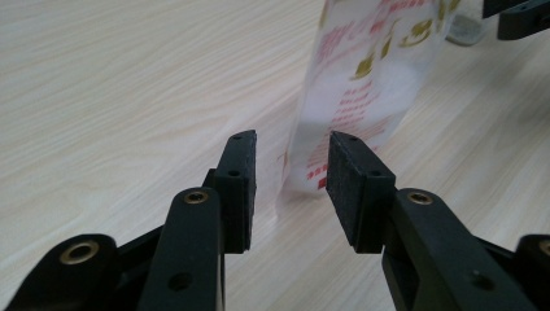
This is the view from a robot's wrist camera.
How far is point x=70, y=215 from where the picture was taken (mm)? 183 millimeters
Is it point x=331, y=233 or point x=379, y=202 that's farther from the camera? point x=331, y=233
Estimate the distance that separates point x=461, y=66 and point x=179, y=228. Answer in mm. 351 millimeters
